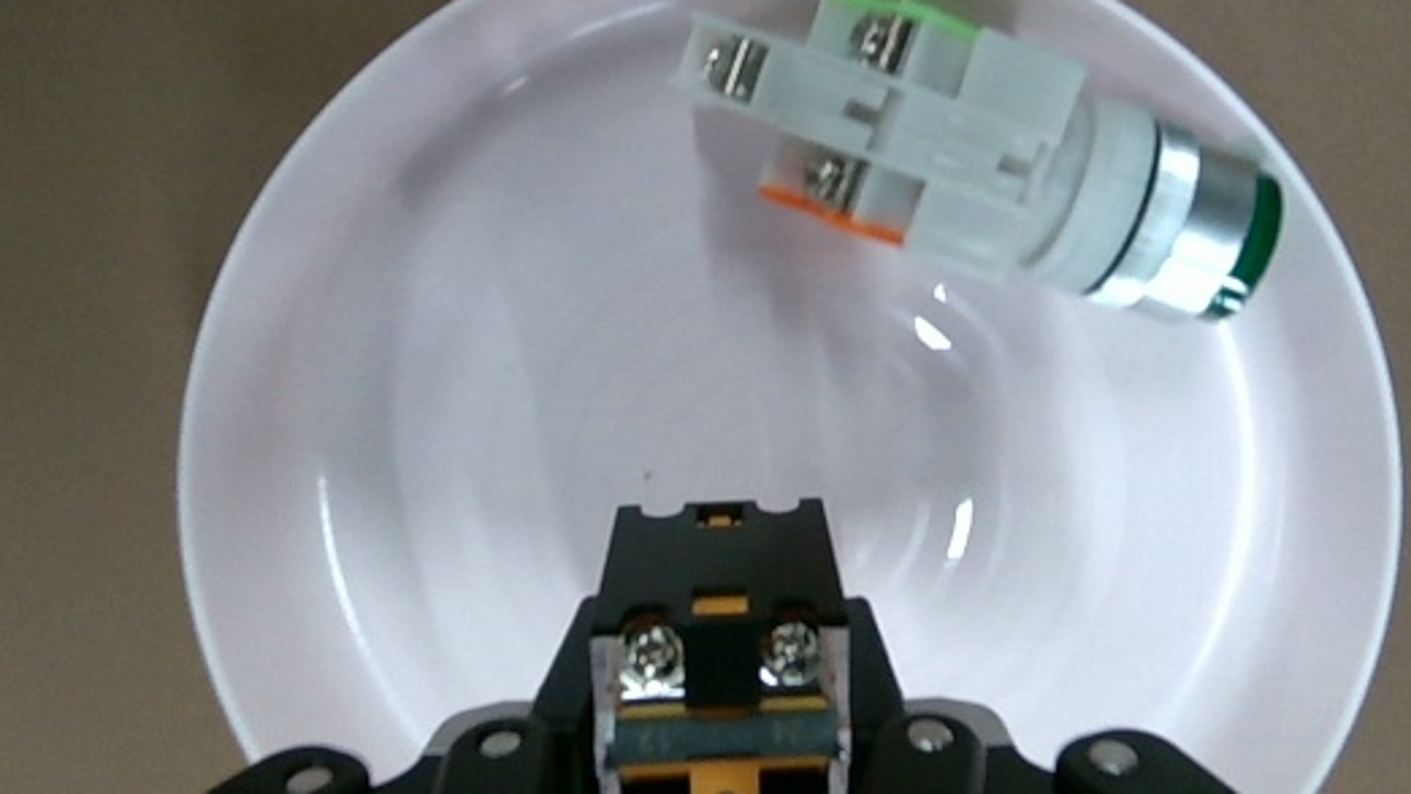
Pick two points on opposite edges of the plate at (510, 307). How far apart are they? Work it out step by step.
Physical size ~ 17.6 cm
Edges: (203, 323), (1388, 383)
Apparent size = sqrt((1388 - 203)**2 + (383 - 323)**2) = 1187 px
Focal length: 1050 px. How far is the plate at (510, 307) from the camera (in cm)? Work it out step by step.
Distance from the camera = focal length * physical size / apparent size = 1050 * 17.6 / 1187 = 15.6 cm
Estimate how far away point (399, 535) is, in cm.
17.5
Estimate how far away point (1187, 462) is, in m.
0.170
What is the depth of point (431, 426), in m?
0.173
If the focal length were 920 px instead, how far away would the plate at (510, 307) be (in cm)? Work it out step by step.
Distance from the camera = focal length * physical size / apparent size = 920 * 17.6 / 1187 = 13.6 cm
